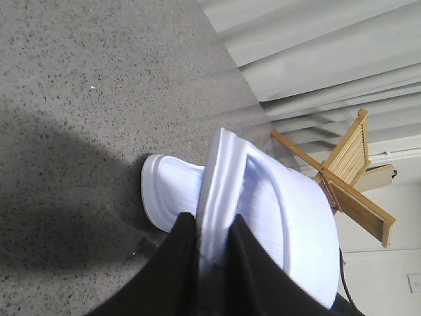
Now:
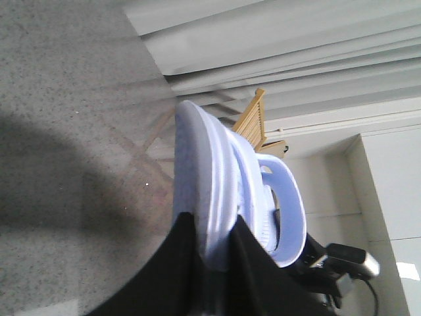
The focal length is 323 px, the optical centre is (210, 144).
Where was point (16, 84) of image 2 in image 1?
[147, 121]
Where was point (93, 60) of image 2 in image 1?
[201, 95]
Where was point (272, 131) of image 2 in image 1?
[377, 154]
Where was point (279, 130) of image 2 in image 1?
[385, 152]
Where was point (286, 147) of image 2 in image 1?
[394, 172]
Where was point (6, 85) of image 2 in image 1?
[139, 122]
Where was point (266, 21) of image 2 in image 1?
[370, 39]
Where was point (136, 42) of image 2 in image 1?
[235, 73]
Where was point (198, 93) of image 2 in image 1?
[294, 117]
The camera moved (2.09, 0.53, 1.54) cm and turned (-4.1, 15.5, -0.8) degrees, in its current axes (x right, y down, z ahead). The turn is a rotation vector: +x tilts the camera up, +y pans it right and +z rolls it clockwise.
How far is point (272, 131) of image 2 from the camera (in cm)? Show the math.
Match in image 1: (377, 154)
Lens distortion: small
Corrected for the turn = (377, 154) rotated by (4.1, -15.5, 0.8) degrees = (278, 132)
Shift in x = 278 - 272 = 6 px, too small to triangulate
Depth by eye ≈ 140.0 cm
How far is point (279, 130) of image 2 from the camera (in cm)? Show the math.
Match in image 1: (385, 152)
Lens distortion: small
Corrected for the turn = (385, 152) rotated by (4.1, -15.5, 0.8) degrees = (284, 131)
Shift in x = 284 - 279 = 5 px, too small to triangulate
Depth by eye ≈ 139.3 cm
